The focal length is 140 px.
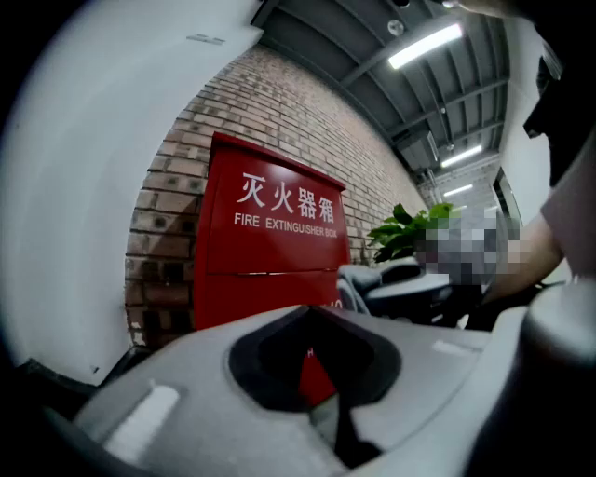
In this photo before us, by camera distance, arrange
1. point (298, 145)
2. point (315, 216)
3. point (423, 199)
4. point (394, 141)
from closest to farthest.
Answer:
point (315, 216) < point (298, 145) < point (394, 141) < point (423, 199)

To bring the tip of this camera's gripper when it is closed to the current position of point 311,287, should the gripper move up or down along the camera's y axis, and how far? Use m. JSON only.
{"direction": "down", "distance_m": 0.045}

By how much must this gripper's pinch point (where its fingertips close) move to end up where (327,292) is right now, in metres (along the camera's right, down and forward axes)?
(0.044, 0.064, 0.175)

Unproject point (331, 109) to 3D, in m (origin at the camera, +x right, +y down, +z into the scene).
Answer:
(0.263, -1.185, 1.029)

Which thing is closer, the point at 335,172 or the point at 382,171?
the point at 335,172

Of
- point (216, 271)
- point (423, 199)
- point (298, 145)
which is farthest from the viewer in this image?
point (423, 199)

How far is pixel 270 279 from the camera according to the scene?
219 millimetres

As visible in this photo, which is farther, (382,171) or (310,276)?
(382,171)

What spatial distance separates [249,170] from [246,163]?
1.5 centimetres

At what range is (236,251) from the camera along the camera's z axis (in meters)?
0.196

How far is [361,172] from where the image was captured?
100.1 cm

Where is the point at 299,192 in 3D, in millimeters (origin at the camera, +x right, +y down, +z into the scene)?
(-7, -96, 295)

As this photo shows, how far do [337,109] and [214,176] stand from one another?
162.0cm

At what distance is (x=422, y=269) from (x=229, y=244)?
10.28 inches

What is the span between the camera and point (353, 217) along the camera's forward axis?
76.8 cm

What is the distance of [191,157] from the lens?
0.337 m

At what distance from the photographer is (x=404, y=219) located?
0.533m

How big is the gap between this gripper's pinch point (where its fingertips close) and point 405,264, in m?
0.144

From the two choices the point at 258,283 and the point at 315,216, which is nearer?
the point at 258,283

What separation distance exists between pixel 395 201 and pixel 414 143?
196.3 cm

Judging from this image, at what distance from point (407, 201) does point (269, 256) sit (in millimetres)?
2448

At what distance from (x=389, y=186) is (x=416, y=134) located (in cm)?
196.8

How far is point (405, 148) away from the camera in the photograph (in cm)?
219.9

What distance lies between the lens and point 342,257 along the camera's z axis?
0.335m

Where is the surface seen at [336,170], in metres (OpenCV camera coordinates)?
(0.202, -0.399, 0.781)

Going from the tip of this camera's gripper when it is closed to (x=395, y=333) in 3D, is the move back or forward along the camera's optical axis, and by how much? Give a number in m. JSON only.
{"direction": "back", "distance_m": 0.060}

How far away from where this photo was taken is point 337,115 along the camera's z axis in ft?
3.511
